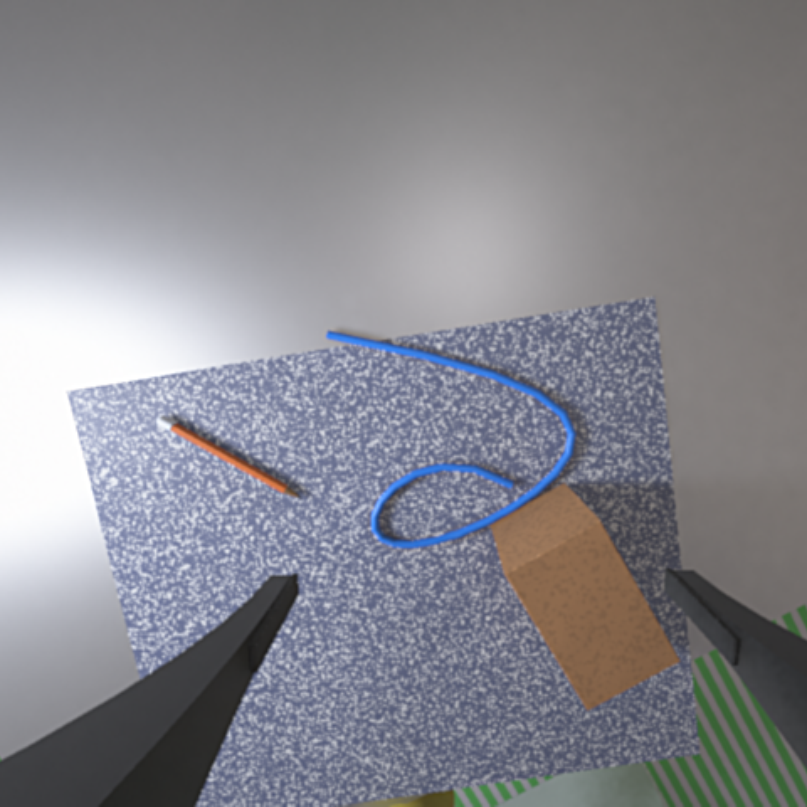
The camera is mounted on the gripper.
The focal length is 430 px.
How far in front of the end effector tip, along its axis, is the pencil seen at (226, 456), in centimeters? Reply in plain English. In the pointing direction, the distance still to close between the jaws and the pencil seen at (226, 456) is 24.7 cm.
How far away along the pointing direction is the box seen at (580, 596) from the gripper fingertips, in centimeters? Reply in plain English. The axial distance from the jaws to the box seen at (580, 596) is 16.5 cm.
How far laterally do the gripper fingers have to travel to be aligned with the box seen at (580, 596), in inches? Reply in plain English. Measured sideways from the fingers, the position of the box seen at (580, 596) is 3.3 in to the right.
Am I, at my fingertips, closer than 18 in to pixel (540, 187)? yes
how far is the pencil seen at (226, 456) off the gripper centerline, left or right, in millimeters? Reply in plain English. The side offset from the fingertips to the pencil seen at (226, 456) works out to 183 mm to the left.
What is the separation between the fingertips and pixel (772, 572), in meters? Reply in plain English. The separation between the fingertips and pixel (772, 572) measures 0.400 m.
